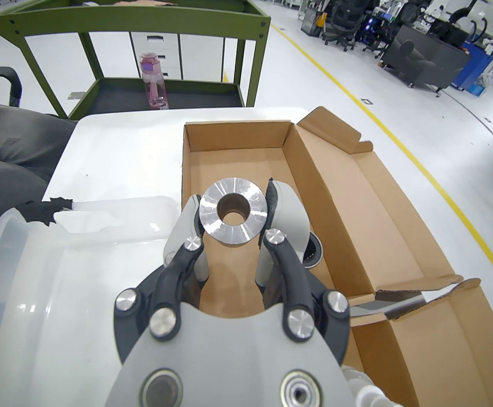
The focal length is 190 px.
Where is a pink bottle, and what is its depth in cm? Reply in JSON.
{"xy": [154, 83], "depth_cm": 66.0}
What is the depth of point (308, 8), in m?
3.40
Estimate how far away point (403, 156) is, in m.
1.51
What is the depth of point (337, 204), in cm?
27.0
